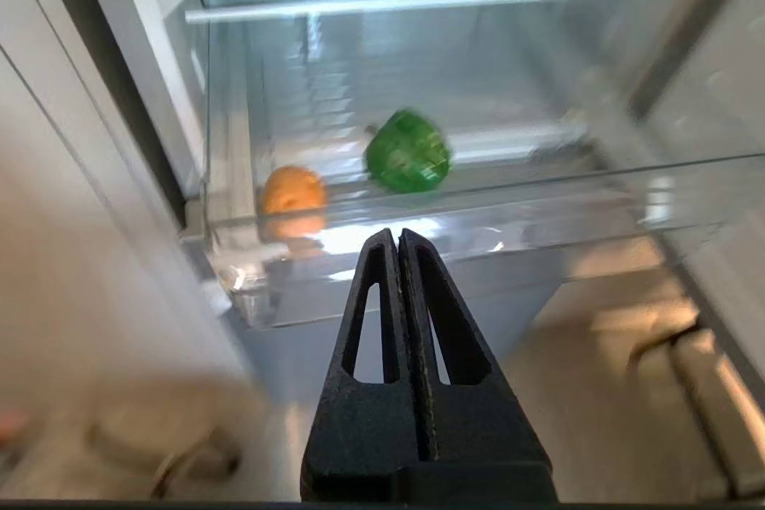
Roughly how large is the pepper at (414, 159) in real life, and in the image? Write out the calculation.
Real size ≈ 9.2 cm
Edge pixels: (378, 132), (442, 180)
Size in pixels = √((442 - 378)² + (180 - 132)²) = 80 px
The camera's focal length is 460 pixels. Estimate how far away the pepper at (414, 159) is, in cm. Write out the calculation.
Depth = focal length · real size / size in pixels = 460 · 9.2 / 80 = 52.9 cm
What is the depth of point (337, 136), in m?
0.606
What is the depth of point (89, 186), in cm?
58.6
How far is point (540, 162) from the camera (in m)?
0.604
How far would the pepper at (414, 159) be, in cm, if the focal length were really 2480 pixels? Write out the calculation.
Depth = focal length · real size / size in pixels = 2480 · 9.2 / 80 = 285.2 cm
